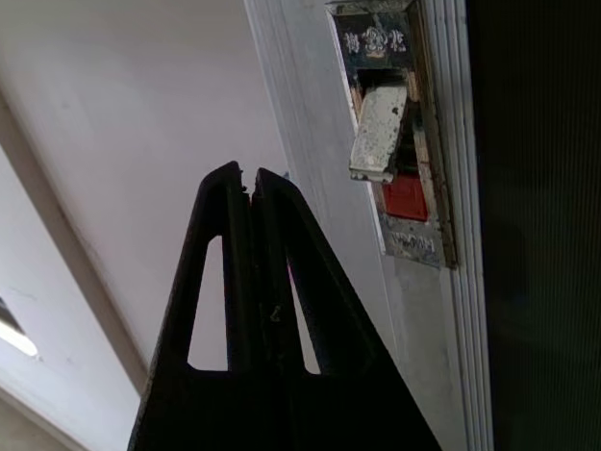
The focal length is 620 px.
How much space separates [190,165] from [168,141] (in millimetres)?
37

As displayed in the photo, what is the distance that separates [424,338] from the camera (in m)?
0.257

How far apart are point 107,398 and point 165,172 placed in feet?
2.577

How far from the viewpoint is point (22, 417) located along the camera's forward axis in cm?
199.2

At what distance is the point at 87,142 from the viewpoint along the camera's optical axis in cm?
78.3

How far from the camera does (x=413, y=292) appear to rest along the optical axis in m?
0.245

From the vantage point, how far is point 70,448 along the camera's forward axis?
6.058ft

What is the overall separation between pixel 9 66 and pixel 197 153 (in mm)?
331

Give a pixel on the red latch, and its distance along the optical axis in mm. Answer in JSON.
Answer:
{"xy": [392, 134], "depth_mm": 197}

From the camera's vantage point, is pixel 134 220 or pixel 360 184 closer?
pixel 360 184

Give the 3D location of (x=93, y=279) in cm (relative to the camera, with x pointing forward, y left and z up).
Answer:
(102.3, 35.2, -9.3)

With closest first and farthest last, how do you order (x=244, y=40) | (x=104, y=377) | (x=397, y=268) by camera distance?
(x=397, y=268)
(x=244, y=40)
(x=104, y=377)

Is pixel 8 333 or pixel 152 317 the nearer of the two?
pixel 152 317

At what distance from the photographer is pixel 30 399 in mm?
1848

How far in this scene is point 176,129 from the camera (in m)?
0.656

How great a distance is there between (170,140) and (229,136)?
94 mm

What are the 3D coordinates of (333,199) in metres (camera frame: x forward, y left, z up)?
(0.244, -0.011, 0.010)

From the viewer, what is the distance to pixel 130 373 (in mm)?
1146
